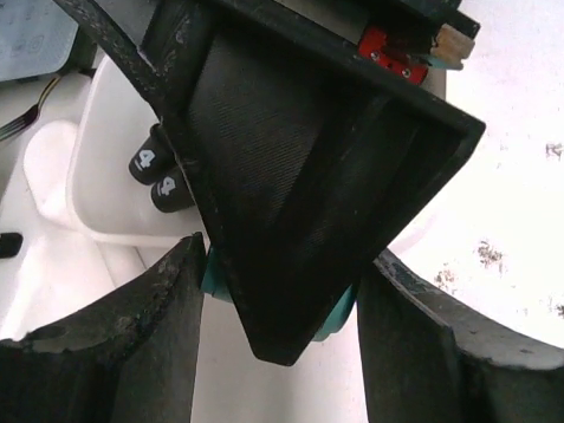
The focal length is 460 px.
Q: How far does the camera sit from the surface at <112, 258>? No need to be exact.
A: about 13in
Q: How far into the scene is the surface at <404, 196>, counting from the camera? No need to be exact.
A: about 4in
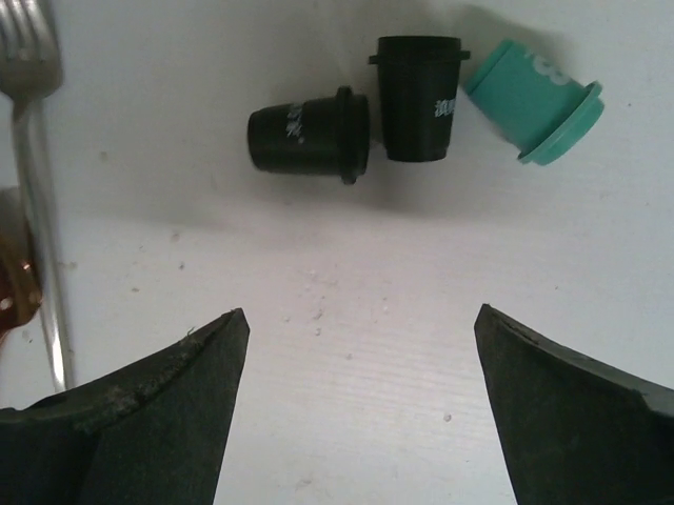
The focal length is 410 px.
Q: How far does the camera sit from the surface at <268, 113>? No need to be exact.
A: about 6in
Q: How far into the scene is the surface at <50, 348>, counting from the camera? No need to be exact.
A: about 8in
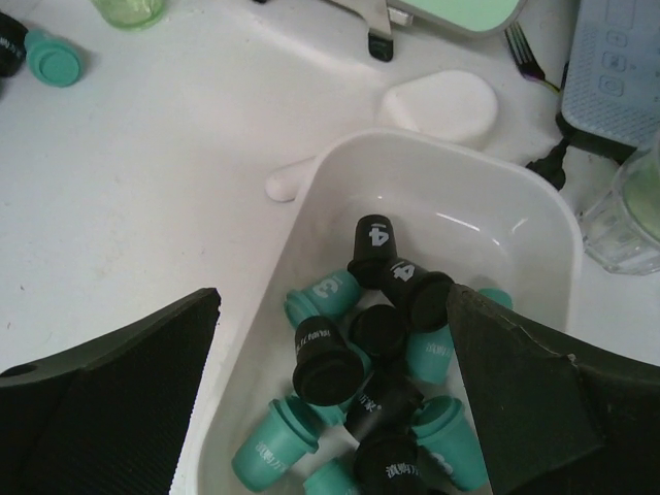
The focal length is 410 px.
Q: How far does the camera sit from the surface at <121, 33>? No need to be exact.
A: about 14in
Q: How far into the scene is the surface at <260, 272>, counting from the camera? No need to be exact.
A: about 11in
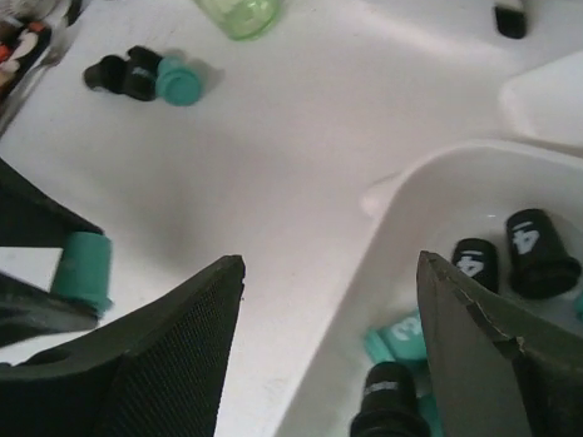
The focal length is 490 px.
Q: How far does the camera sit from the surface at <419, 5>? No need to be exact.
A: about 15in
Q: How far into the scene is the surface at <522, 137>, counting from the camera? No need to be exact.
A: about 10in
